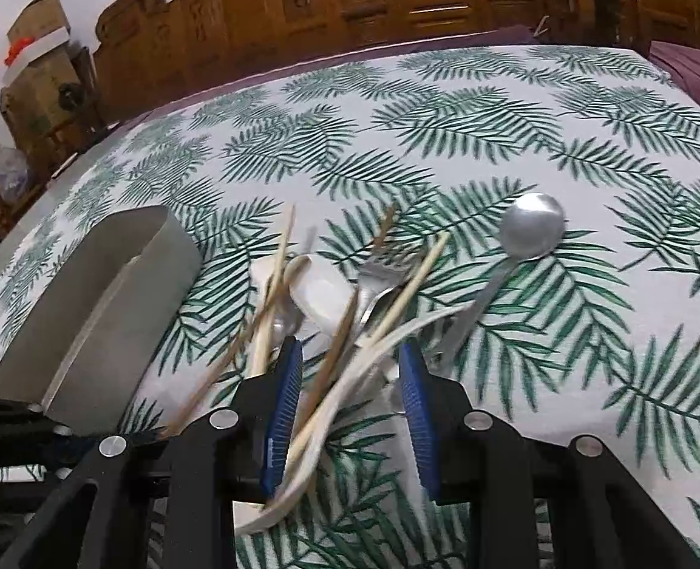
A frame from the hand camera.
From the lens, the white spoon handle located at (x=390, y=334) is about 17.9 centimetres away.
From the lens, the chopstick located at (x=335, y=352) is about 19.1 centimetres away.
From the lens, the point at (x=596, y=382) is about 14.7 centimetres away.
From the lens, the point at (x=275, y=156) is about 38.0 centimetres away.
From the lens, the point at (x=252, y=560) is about 13.5 centimetres away.
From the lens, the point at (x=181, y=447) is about 7.0 centimetres away.
